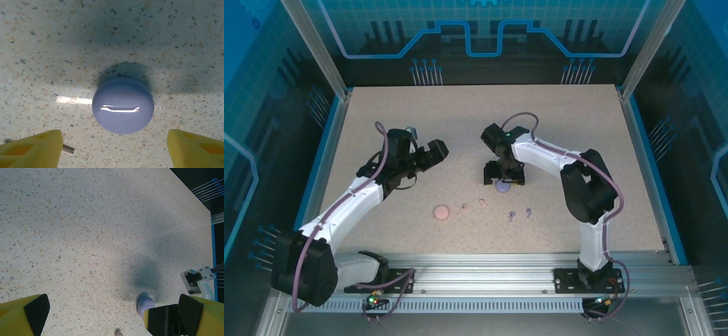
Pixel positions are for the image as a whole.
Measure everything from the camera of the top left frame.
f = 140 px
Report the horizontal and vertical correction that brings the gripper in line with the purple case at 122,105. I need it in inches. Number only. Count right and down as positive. [+0.2, -0.6]
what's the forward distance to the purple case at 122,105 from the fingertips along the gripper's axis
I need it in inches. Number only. 0.6
